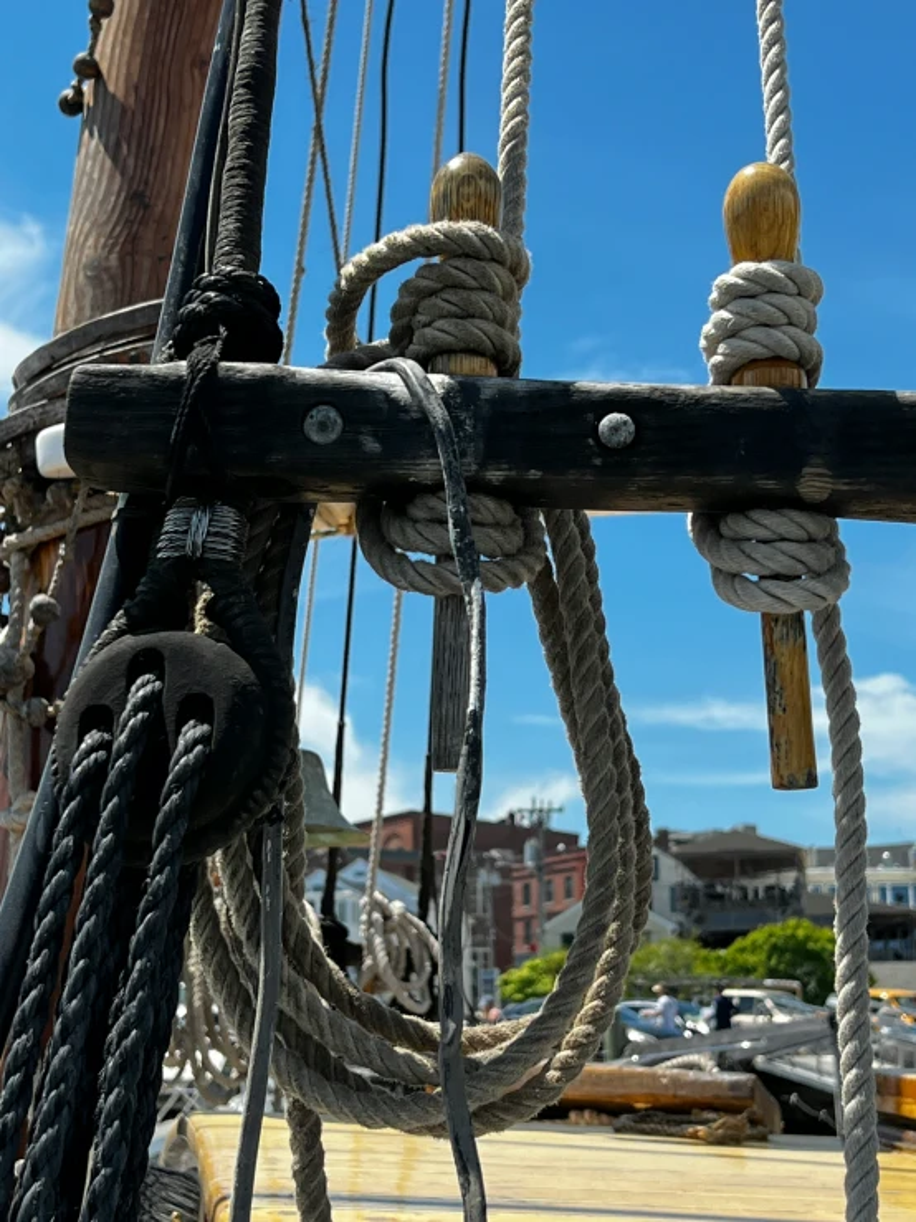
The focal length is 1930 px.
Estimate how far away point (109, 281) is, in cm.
183.4
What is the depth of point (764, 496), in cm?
123.0
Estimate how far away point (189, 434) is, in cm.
120.7
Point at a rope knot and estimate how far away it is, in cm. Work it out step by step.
Pixel: (440, 293)
Endpoints: (329, 298), (523, 286)
Apparent size = √((523 − 329)² + (298 − 286)²) = 194 px
Physical size ≈ 12.7 cm
Depth = focal length × physical size ÷ apparent size = 1930 × 12.7 ÷ 194 = 126.3 cm
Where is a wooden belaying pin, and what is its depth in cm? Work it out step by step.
Pixel: (782, 634)
Endpoints: (758, 162), (792, 787)
Apparent size = √((792 − 758)² + (787 − 162)²) = 626 px
Physical size ≈ 40.6 cm
Depth = focal length × physical size ÷ apparent size = 1930 × 40.6 ÷ 626 = 125.2 cm
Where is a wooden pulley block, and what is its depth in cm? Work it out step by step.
Pixel: (182, 700)
Endpoints: (124, 637), (233, 839)
Apparent size = √((233 − 124)² + (839 − 637)²) = 230 px
Physical size ≈ 13.7 cm
Depth = focal length × physical size ÷ apparent size = 1930 × 13.7 ÷ 230 = 115.0 cm
